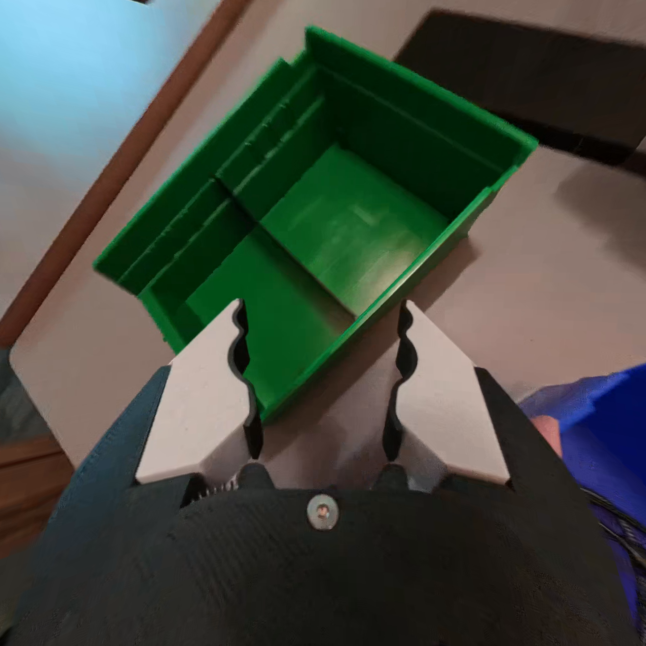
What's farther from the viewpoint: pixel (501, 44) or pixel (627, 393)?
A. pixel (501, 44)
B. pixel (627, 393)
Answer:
A
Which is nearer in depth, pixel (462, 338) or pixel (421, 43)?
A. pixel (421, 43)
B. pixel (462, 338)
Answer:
B
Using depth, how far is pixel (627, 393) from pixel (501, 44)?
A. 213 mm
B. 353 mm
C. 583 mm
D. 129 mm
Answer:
B
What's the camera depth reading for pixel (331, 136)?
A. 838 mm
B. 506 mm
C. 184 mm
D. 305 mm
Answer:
D
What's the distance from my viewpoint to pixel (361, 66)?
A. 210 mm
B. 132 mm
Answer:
A
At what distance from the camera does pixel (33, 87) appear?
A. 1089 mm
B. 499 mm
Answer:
B
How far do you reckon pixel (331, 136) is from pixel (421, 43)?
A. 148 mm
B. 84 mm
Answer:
A
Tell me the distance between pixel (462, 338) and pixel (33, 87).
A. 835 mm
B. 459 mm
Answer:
A
